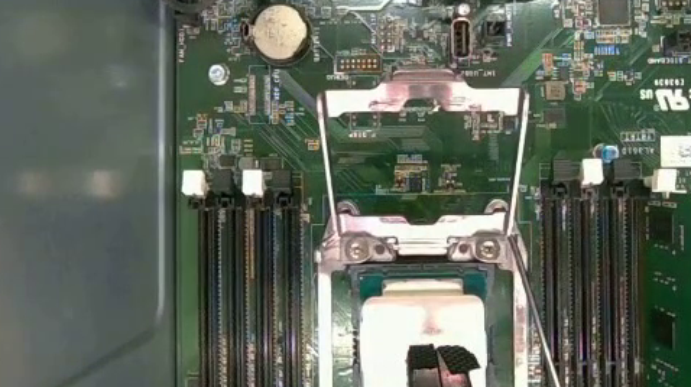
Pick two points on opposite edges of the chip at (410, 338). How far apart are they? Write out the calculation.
True span: about 4.4 cm
Edge pixels: (359, 342), (486, 334)
Span in pixels = sqrt((486 - 359)^2 + (342 - 334)^2) = 127 px
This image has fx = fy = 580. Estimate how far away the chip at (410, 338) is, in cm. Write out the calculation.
Depth = focal length * true span / span in pixels = 580 * 4.4 / 127 = 20.1 cm
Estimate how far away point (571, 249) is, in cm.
20.6
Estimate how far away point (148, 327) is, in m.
0.193
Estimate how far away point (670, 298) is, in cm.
18.7
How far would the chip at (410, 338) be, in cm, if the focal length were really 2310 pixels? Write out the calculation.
Depth = focal length * true span / span in pixels = 2310 * 4.4 / 127 = 80.0 cm
